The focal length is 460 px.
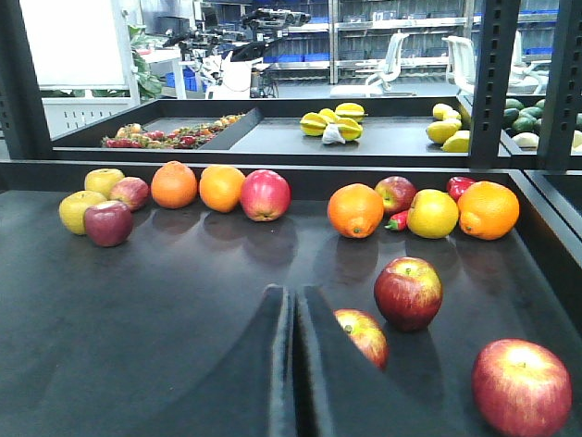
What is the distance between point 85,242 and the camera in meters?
0.76

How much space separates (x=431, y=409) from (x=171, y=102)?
59.64 inches

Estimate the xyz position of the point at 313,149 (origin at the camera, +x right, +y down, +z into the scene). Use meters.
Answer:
(0.056, -0.175, 1.157)

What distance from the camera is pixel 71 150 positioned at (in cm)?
109.8

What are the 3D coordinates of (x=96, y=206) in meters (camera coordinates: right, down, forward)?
(-0.312, -0.020, 0.741)

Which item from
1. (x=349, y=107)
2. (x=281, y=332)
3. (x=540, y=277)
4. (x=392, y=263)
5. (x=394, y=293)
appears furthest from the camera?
(x=349, y=107)

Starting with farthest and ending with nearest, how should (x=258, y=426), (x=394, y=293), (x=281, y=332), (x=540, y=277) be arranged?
(x=540, y=277) → (x=394, y=293) → (x=281, y=332) → (x=258, y=426)

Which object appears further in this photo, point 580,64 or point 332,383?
point 580,64

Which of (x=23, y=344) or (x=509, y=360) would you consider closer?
(x=509, y=360)

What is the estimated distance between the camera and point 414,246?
75.7 centimetres

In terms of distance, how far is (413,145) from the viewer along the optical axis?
3.800 feet

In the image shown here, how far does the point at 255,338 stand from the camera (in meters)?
0.09

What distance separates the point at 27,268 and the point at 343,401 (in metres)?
0.80

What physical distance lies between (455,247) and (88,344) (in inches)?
21.70

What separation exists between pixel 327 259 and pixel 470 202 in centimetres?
25.6

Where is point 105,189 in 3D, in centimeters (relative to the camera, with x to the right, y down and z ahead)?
(-34.9, -5.5, 86.8)

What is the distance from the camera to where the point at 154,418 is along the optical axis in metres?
0.07

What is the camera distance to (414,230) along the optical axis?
2.519 ft

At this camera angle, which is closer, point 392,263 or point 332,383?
point 332,383

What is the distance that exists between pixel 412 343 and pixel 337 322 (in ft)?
1.45

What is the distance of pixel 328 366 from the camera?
0.261ft

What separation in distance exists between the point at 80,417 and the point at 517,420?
15.12 inches

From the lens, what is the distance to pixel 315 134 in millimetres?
1284
